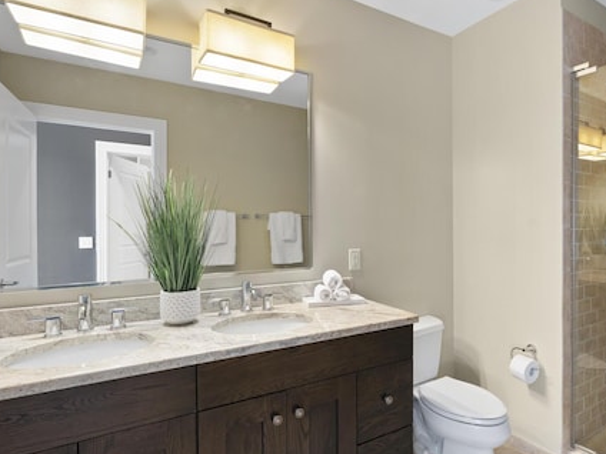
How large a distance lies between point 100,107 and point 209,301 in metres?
0.90

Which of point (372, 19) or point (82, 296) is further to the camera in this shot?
point (372, 19)

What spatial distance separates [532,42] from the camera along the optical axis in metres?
1.97

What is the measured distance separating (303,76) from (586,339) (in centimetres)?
204

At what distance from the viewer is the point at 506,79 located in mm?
2119

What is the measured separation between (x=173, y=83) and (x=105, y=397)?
1262 millimetres

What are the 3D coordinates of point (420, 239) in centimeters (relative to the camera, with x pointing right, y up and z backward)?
(74, -7, -235)

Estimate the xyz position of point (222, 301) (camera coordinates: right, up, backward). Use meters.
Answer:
(-0.33, -0.32, -1.75)

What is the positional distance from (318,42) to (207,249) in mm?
1200

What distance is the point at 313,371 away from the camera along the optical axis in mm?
1417

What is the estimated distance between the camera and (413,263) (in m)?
2.32

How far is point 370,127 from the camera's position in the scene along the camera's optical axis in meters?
2.19

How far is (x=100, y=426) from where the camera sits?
114 cm

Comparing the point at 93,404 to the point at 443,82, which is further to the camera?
the point at 443,82

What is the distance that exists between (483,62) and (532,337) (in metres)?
1.63

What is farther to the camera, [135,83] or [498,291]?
[498,291]

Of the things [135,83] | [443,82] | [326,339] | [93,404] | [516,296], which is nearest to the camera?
[93,404]

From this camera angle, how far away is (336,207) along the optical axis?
2100 mm

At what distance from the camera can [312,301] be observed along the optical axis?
186 centimetres

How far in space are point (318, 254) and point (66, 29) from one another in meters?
1.37

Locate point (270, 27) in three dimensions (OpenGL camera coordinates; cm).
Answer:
(-14, 95, -191)

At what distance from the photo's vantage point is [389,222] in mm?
2250

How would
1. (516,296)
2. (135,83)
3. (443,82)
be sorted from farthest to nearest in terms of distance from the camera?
(443,82) → (516,296) → (135,83)
